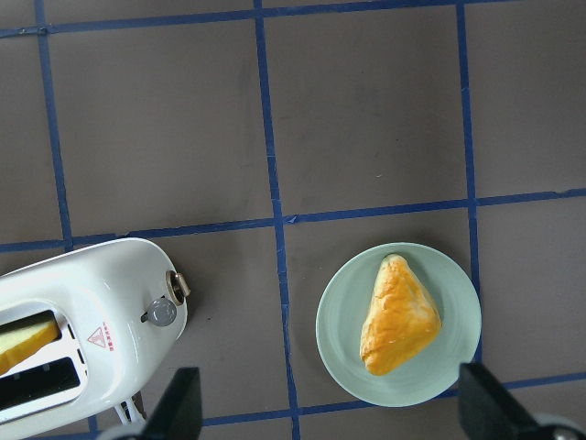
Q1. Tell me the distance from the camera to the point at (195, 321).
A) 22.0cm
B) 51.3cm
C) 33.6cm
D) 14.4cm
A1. B

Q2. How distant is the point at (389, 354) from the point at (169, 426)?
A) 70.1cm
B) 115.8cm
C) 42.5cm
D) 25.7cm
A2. C

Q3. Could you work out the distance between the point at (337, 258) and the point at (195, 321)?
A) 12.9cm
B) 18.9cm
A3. B

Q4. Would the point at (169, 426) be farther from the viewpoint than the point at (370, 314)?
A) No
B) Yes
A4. A

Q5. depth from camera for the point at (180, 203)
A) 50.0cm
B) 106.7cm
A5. A

